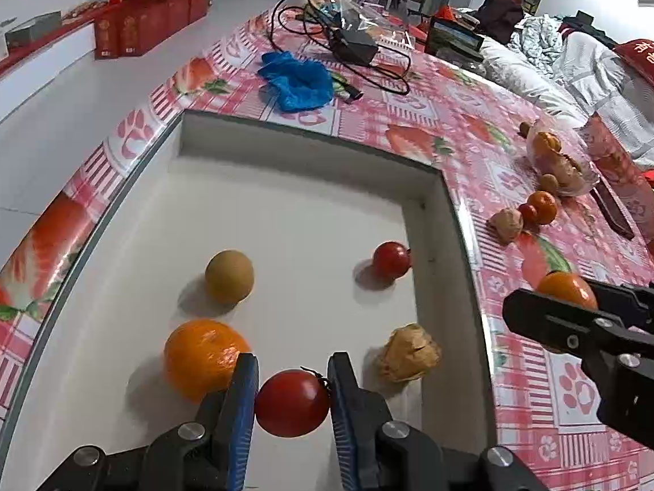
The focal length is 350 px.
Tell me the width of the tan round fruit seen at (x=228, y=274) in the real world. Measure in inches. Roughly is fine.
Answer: Roughly 1in.
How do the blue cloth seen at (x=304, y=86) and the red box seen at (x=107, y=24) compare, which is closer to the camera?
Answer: The blue cloth.
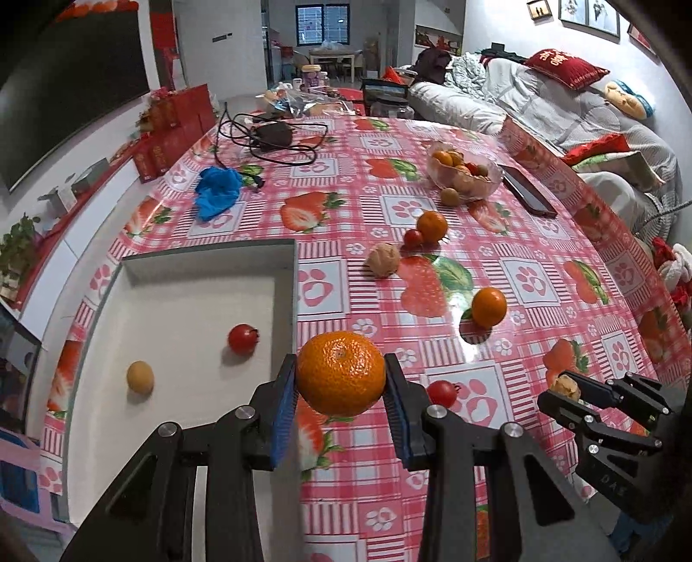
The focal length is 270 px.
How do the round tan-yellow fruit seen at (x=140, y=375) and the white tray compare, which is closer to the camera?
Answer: The round tan-yellow fruit.
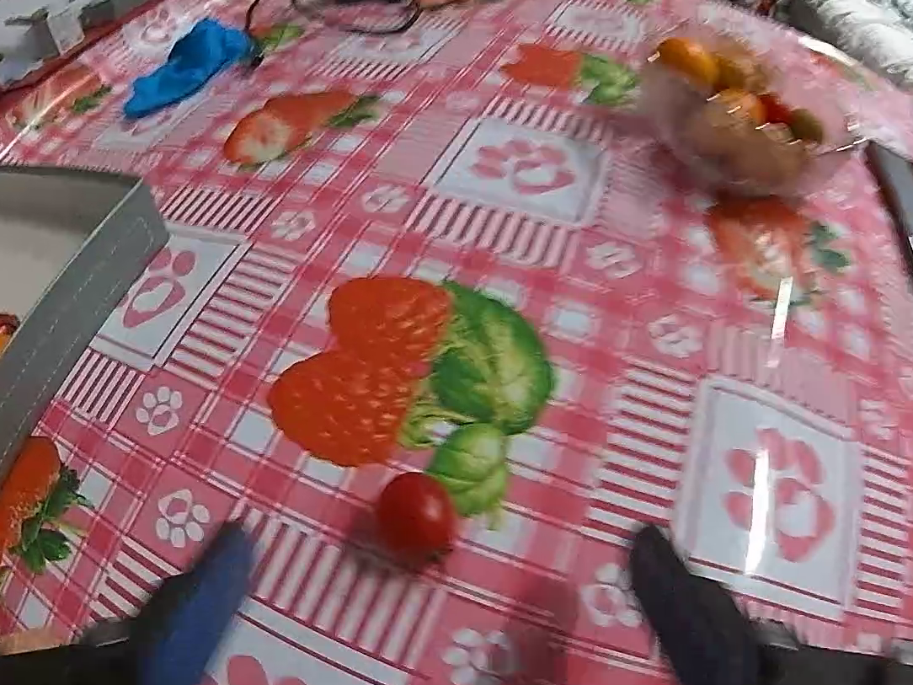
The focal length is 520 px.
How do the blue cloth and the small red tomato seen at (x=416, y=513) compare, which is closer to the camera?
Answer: The small red tomato.
